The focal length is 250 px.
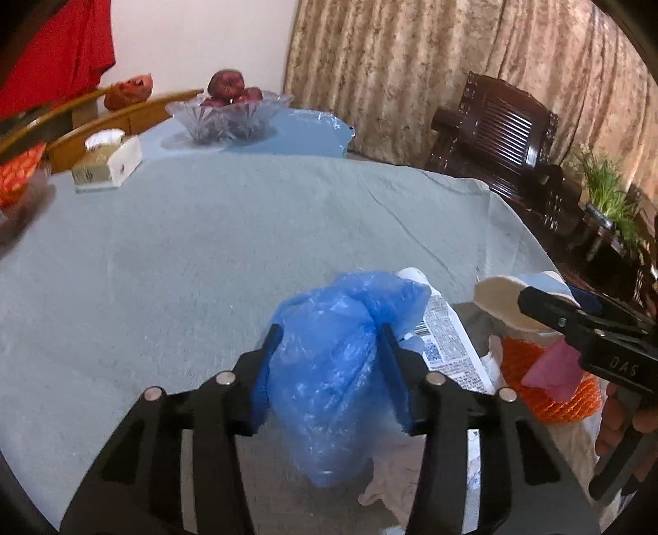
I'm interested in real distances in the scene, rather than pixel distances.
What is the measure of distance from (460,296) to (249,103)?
411 millimetres

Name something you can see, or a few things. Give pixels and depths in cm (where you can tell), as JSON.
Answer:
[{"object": "crumpled blue plastic bag", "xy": [337, 371], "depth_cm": 9.2}, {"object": "grey cloth", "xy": [206, 255], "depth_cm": 19.1}, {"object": "tissue box", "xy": [107, 161]}]

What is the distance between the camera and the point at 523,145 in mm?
1152

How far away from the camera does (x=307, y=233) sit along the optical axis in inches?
8.97

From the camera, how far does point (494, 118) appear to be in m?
1.183

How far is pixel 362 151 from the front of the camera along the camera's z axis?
6.576 feet

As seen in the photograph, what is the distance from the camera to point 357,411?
0.086 metres

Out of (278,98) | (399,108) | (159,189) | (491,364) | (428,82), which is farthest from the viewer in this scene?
(399,108)

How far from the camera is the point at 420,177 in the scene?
0.336 meters

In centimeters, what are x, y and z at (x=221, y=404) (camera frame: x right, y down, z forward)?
(-3.3, 4.0, 6.3)

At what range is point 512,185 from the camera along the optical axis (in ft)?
3.737

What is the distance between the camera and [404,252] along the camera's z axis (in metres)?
0.227

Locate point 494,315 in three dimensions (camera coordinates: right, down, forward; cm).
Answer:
(11.8, 3.3, 15.3)

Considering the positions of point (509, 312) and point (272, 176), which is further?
point (272, 176)

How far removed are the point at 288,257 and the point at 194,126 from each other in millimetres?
379

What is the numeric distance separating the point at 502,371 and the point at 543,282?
7.0 centimetres

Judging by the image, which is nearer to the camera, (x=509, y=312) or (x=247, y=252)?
(x=509, y=312)

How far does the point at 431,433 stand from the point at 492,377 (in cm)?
10.2
